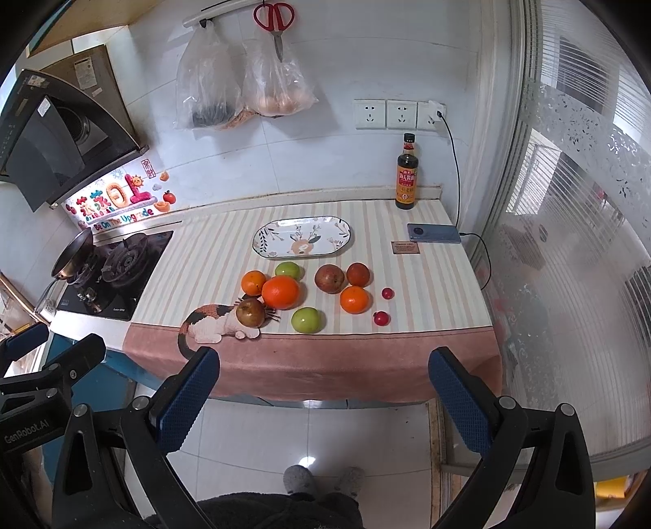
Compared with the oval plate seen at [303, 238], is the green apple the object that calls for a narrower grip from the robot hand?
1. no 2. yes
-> 2. yes
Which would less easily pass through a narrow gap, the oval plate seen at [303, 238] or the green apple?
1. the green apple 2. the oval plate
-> 2. the oval plate
